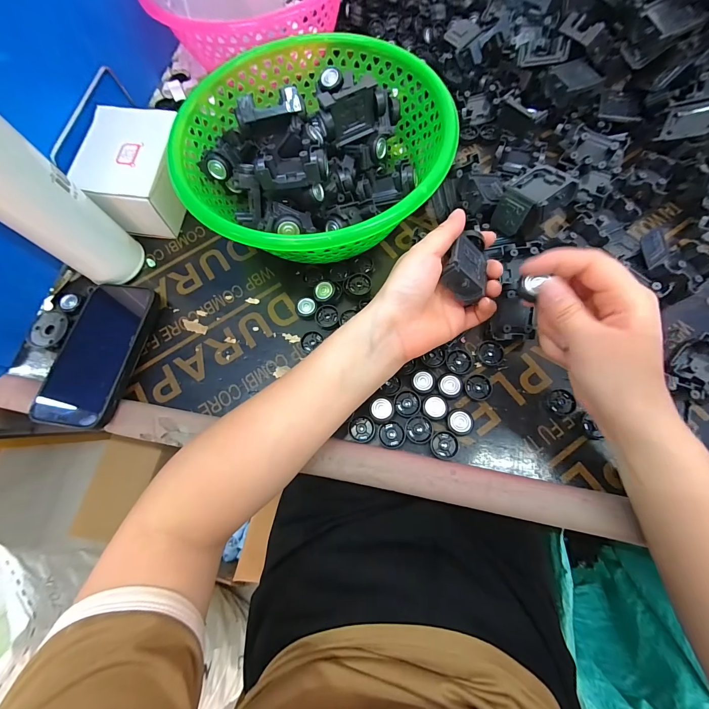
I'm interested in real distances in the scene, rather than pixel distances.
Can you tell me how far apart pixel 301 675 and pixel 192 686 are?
96 millimetres

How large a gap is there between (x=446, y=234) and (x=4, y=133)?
13.06 inches

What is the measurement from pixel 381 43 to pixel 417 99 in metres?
0.07

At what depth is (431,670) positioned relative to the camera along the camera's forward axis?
0.855 ft

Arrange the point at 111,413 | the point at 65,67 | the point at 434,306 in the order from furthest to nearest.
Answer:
the point at 65,67, the point at 111,413, the point at 434,306

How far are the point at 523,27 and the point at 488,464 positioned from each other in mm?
510

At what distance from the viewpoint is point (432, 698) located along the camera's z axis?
24.3 cm

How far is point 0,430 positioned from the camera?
1.00 m

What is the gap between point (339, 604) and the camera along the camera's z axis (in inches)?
12.51

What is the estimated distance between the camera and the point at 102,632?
0.569ft

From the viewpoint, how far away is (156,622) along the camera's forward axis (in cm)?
18.0

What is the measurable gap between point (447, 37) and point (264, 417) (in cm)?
51.9

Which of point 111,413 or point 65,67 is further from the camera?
point 65,67

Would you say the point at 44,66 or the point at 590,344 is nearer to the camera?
the point at 590,344

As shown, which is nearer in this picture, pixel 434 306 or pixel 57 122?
pixel 434 306

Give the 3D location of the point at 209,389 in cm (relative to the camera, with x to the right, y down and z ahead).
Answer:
(-14.4, 3.5, 31.4)

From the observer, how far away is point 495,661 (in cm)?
27.3

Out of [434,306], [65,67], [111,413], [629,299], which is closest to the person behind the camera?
[629,299]

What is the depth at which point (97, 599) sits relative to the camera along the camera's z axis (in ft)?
0.61

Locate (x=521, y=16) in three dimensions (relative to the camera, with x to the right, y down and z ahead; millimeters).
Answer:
(200, -403, 378)

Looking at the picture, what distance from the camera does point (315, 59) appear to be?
0.34 m

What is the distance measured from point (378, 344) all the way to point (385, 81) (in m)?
0.30

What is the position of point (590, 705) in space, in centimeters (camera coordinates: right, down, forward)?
(31.8, 47.3, 42.7)
